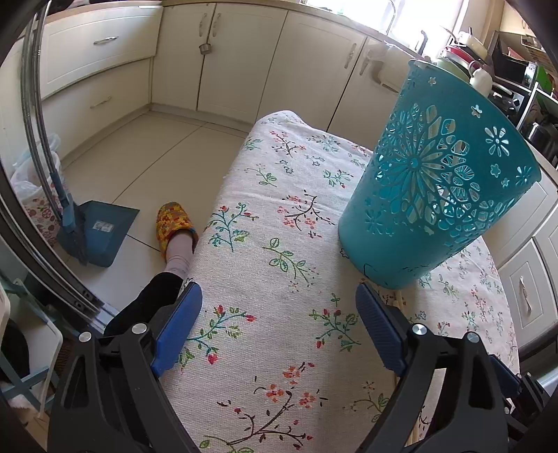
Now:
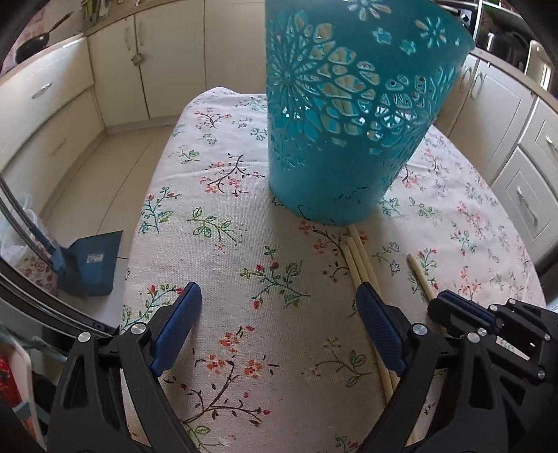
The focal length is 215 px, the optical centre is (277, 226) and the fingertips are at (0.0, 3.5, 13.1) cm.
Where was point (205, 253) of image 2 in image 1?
[280, 287]
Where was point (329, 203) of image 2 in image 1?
[394, 271]
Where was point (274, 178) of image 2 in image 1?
[349, 232]
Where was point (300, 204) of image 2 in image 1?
[368, 263]
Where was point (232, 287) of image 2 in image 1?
[300, 325]
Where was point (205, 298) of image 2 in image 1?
[275, 330]
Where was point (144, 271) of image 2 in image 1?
[213, 288]
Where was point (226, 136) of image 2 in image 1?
[302, 170]
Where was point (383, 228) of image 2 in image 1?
[417, 298]
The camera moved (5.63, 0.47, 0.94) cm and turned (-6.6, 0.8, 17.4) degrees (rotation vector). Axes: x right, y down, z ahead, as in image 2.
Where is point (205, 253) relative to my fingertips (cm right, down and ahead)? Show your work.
In image 1: (280, 287)
Lens distortion: small
Without the rotation = (280, 287) rotated by (6.6, -0.8, -17.4) degrees = (291, 258)
Shift in x = 291 − 205 = 86 px
Pixels from centre = 291 − 277 = 14 px
Depth = (focal length × move right − pixels from centre × move ahead) ÷ shift = (215 × 5.63 − 14 × 0.94) ÷ 86 = (1210.45 − 13.16) ÷ 86 = 1197.29 ÷ 86 = 13.9 cm
Right of the camera ≈ -4.9 cm
Down from the camera ≈ 1.9 cm
From the fingertips = (right, down, depth) − fingertips = (-4.9, 1.9, 13.9) − (0.0, 3.5, 13.1) = (-4.9, -1.6, 0.8) cm
Between the fingers? maybe
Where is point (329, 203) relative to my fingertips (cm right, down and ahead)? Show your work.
In image 1: (394, 271)
Lens distortion: too large to triangulate
Depth ≈ 13.9 cm
Right of the camera = (x − centre x) × depth ÷ focal length = (329 − 277) × 13.9 ÷ 215 = 3.4 cm
Down from the camera = (y − centre y) × depth ÷ focal length = (203 − 226) × 13.9 ÷ 215 = -1.5 cm
From the fingertips = (right, down, depth) − fingertips = (3.4, -1.5, 13.9) − (0.0, 3.5, 13.1) = (3.4, -5.0, 0.8) cm
Between the fingers? no
